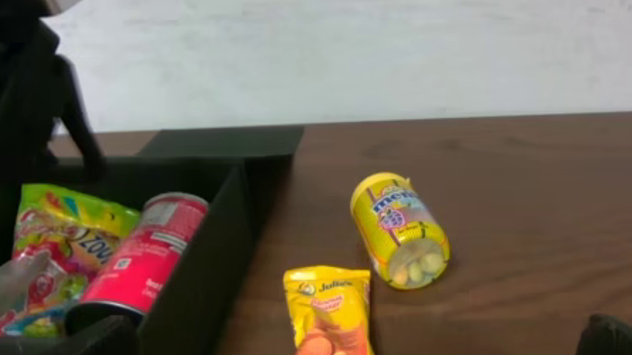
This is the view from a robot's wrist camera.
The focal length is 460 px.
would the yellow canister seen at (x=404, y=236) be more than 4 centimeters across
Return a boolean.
True

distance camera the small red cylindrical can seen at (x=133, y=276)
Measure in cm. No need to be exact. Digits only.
27

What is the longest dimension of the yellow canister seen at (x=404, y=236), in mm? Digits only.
95

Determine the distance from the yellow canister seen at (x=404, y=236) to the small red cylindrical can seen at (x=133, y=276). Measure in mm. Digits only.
170

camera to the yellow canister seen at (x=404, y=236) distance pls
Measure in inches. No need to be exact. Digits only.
12

